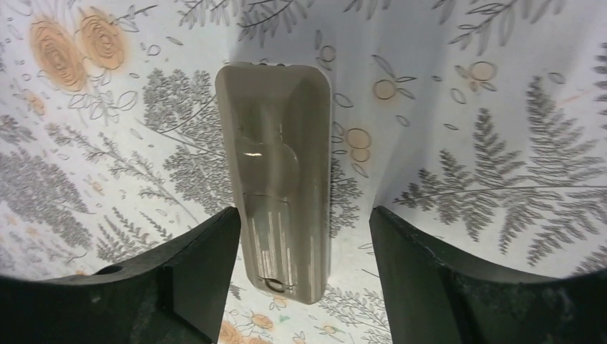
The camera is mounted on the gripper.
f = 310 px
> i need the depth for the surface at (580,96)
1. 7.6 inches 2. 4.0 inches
2. 4.0 inches
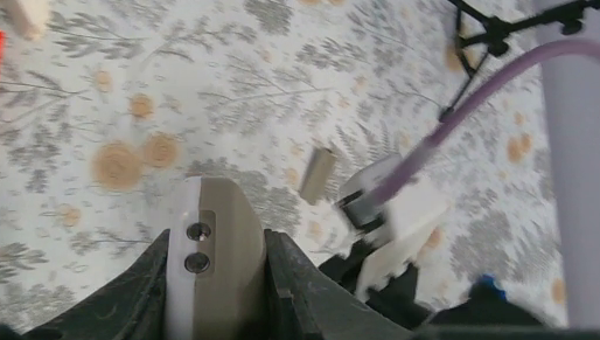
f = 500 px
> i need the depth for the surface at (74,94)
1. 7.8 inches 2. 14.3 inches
2. 14.3 inches
